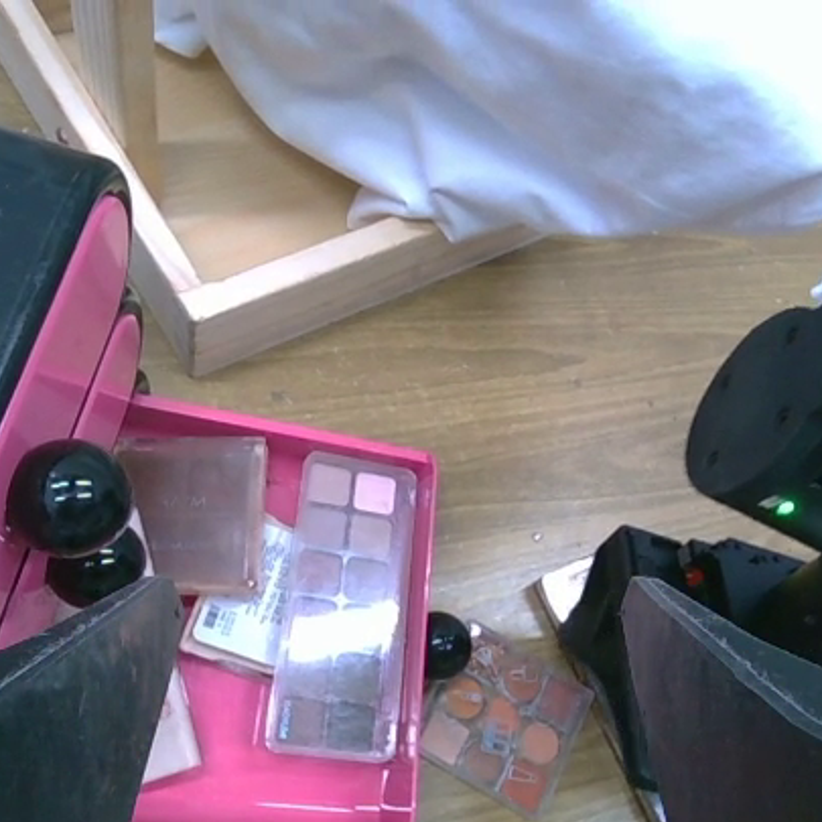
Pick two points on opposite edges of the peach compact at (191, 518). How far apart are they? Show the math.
True size ~ 6.8 cm
Endpoints: (191, 437), (191, 593)
Apparent size = 593 - 437 = 156 px
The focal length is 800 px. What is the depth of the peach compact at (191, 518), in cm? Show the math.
Distance from the camera = focal length * true size / apparent size = 800 * 6.8 / 156 = 34.9 cm
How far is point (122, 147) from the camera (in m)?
0.363
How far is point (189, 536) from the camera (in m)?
0.328
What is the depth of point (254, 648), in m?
0.329
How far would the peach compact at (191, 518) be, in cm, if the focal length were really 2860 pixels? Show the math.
Distance from the camera = focal length * true size / apparent size = 2860 * 6.8 / 156 = 124.7 cm
